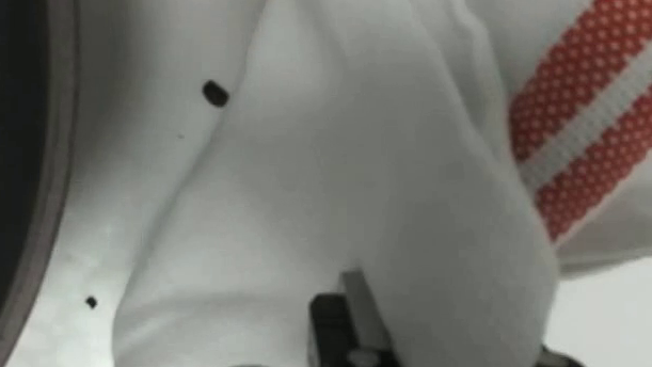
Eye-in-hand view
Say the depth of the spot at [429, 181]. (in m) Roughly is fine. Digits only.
0.14

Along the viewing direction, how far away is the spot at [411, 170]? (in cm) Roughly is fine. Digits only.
15

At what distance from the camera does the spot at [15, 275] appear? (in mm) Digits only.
166

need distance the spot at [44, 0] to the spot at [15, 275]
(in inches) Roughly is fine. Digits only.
2

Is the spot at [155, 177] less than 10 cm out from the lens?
no

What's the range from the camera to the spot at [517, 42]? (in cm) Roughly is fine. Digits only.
15

